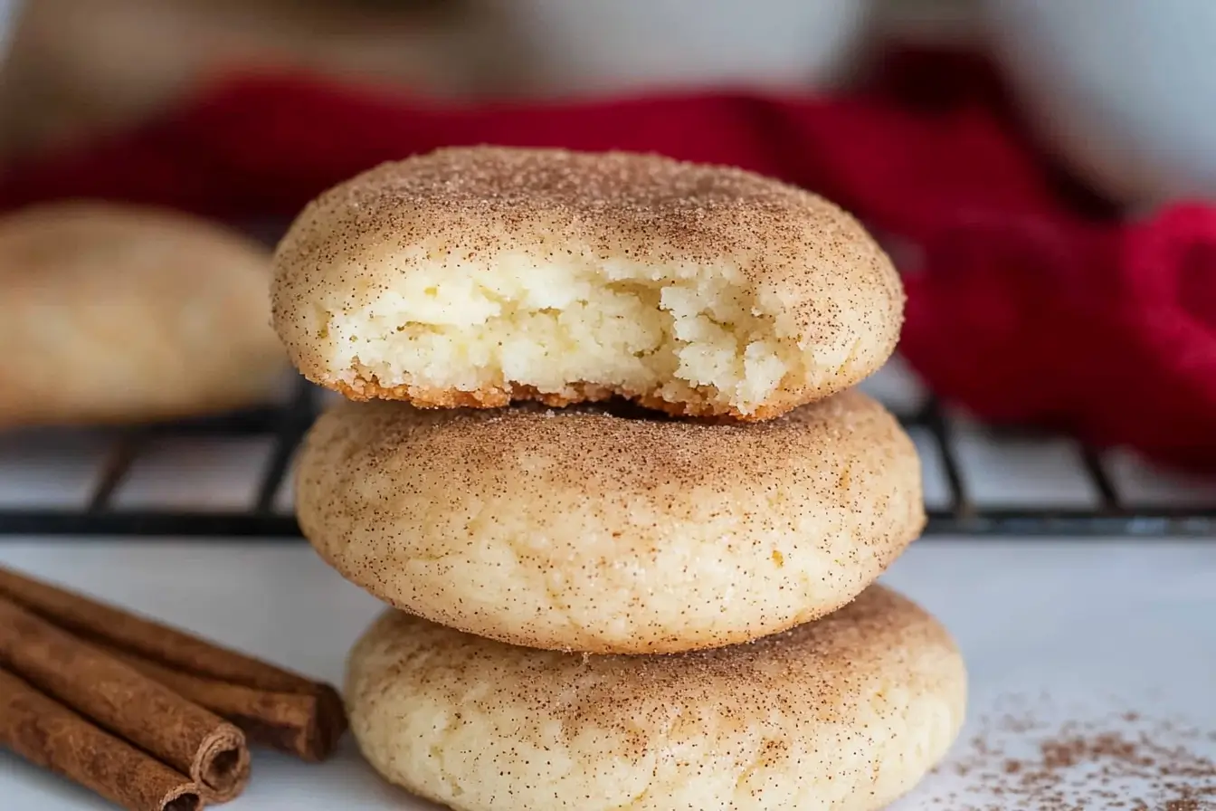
the cookie at 584,283 size along longest axis = 7.1 centimetres
longest extent of the middle cookie at 608,518 = 6.8 centimetres
direct distance the middle cookie at 608,518–the cookie at 584,283 = 3.0 centimetres
